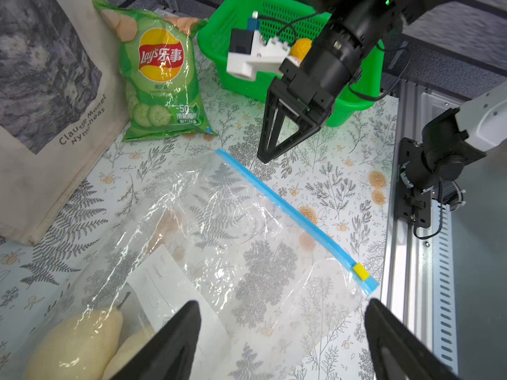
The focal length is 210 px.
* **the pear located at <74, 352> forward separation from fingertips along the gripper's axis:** 6.6cm
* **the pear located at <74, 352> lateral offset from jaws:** left 21.7cm
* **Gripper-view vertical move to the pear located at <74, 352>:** down
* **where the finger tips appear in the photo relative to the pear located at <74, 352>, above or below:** above
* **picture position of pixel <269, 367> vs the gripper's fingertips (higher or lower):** lower
